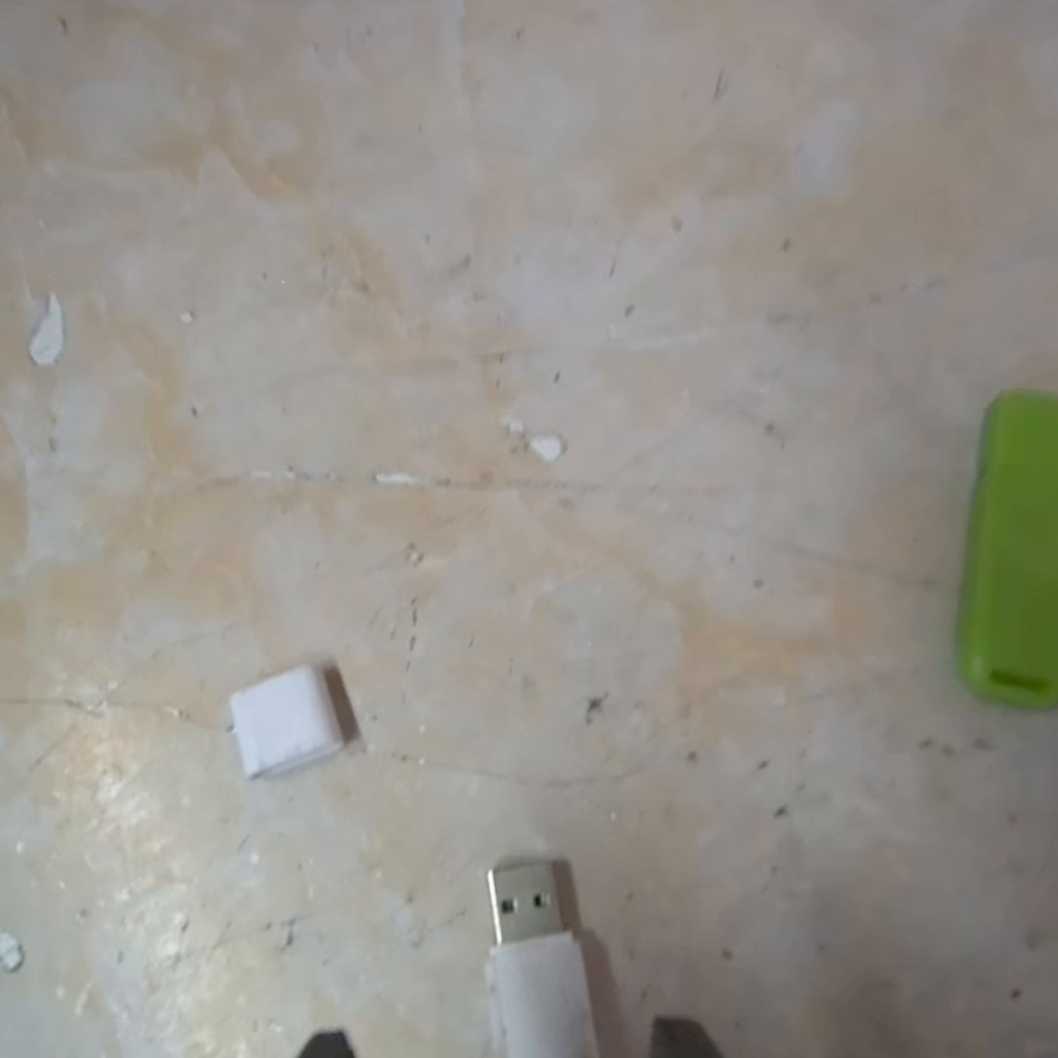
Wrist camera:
Q1. What would you say the width of the small white block at x=284, y=715 is? (Unit: millimetres)
A1. 20 mm

Q2. Checking: how far is the small white block at x=284, y=715 from my camera right now?
(1) 245 mm (2) 156 mm
A2. (2)

